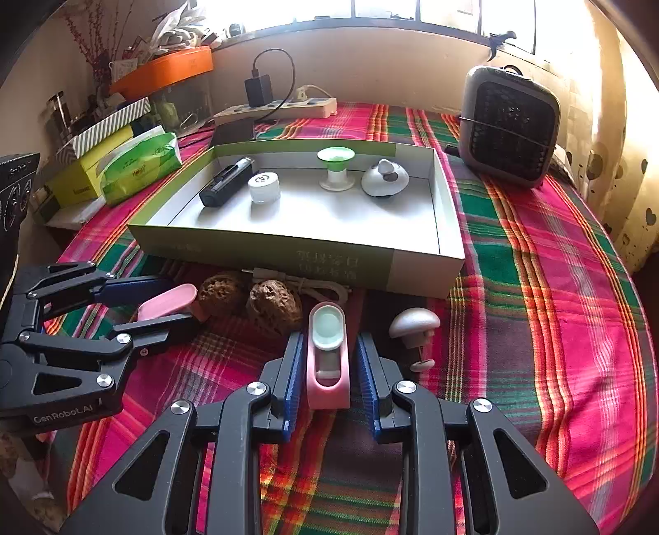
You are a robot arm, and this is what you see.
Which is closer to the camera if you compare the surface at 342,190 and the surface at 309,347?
The surface at 309,347 is closer.
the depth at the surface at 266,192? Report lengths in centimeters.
20.4 centimeters.
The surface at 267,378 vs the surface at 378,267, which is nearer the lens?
The closer one is the surface at 267,378.
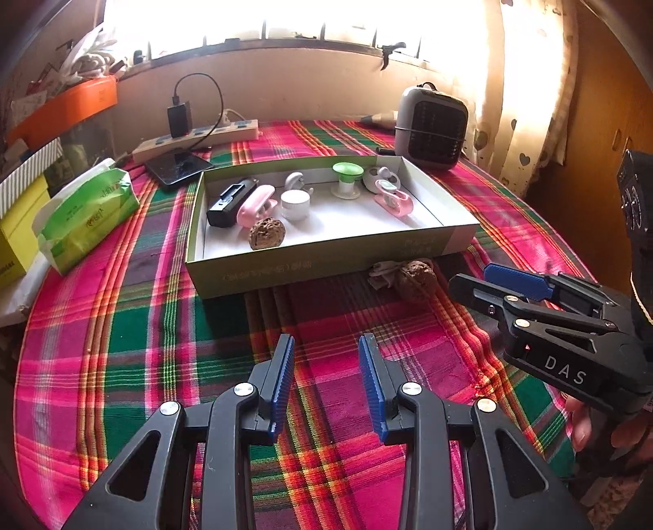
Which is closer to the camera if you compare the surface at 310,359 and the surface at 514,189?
The surface at 310,359 is closer.
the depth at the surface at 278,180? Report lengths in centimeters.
26.1 centimeters.
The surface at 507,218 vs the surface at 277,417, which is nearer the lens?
The closer one is the surface at 277,417.
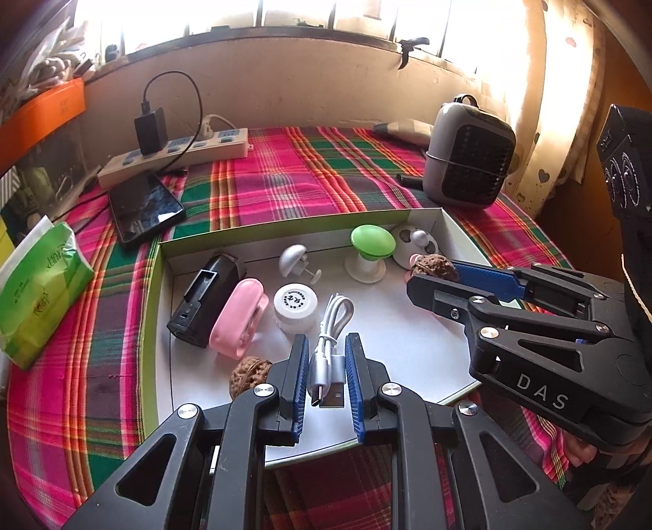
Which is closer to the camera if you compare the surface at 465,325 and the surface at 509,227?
The surface at 465,325 is closer.
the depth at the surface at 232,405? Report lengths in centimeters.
7.0 centimeters.
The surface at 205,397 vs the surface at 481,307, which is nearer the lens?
The closer one is the surface at 481,307.
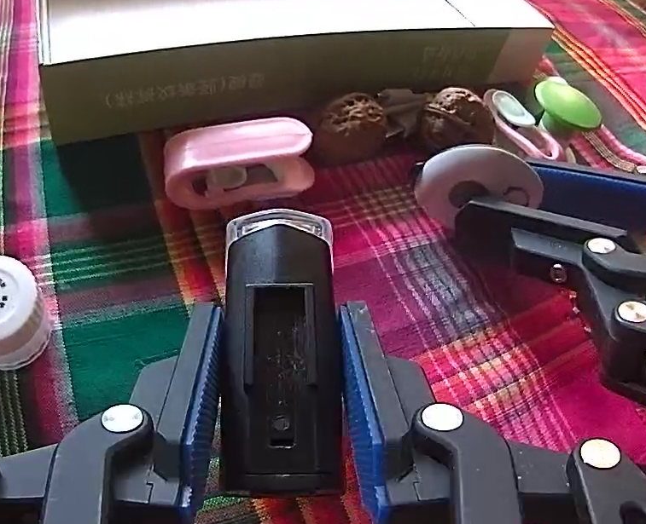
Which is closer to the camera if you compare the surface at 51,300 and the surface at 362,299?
The surface at 51,300 is closer.
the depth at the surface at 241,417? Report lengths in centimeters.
10.1 centimeters.
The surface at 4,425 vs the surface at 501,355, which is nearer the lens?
The closer one is the surface at 4,425.
